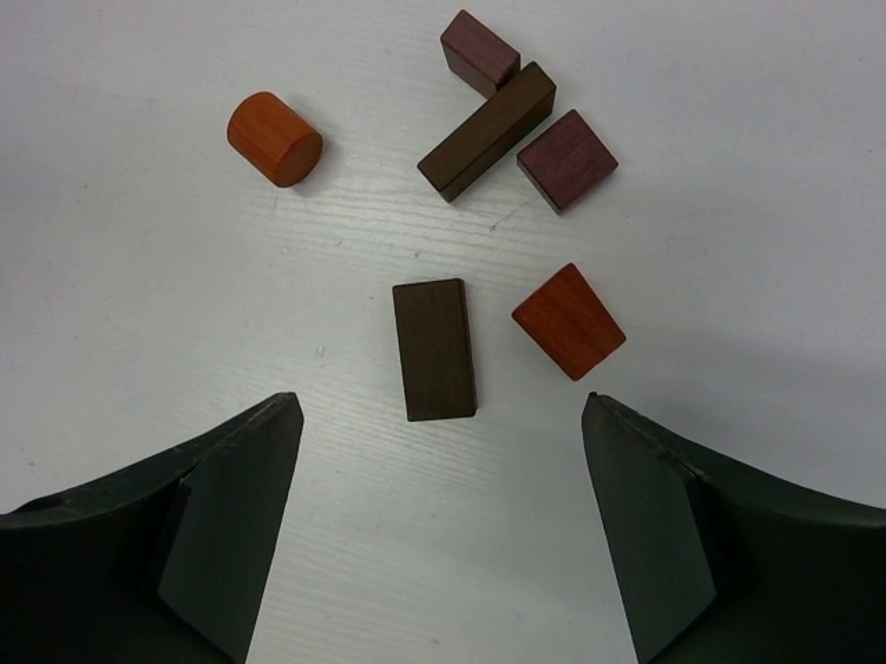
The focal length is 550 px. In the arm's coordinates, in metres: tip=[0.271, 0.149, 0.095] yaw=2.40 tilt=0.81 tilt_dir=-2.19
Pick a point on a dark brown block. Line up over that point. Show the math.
Dark brown block: at (429, 310)
Spot straight below the gripper: (467, 367)
Offset right in the picture ≈ -0.015 m
Offset up in the picture ≈ 0.024 m
Picture right, in the arm's axes = (cos(yaw), sin(yaw)) = (cos(2.40), sin(2.40)) = (-0.737, 0.675)
Picture up, in the arm's axes = (-sin(yaw), cos(yaw)) = (-0.675, -0.737)
Move = offset right * picture right + offset up * picture up = -0.015 * (-0.737, 0.675) + 0.024 * (-0.675, -0.737) = (-0.005, -0.028) m
New position = tip + move = (0.271, 0.149) + (-0.005, -0.028) = (0.266, 0.121) m
Length of the move = sqrt((-0.005)^2 + (-0.028)^2) = 0.028 m
Lined up before the move (within 0.02 m)? 0.028 >= 0.02, so no
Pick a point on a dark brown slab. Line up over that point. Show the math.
Dark brown slab: at (521, 104)
Spot straight below the gripper: (467, 367)
Offset right in the picture ≈ 0.022 m
Offset up in the picture ≈ 0.102 m
Picture right, in the arm's axes = (cos(yaw), sin(yaw)) = (cos(2.40), sin(2.40)) = (-0.737, 0.675)
Picture up, in the arm's axes = (-sin(yaw), cos(yaw)) = (-0.675, -0.737)
Move = offset right * picture right + offset up * picture up = 0.022 * (-0.737, 0.675) + 0.102 * (-0.675, -0.737) = (-0.085, -0.060) m
New position = tip + move = (0.271, 0.149) + (-0.085, -0.060) = (0.186, 0.089) m
Length of the move = sqrt((-0.085)^2 + (-0.060)^2) = 0.104 m
Lined up before the move (within 0.02 m)? 0.104 >= 0.02, so no
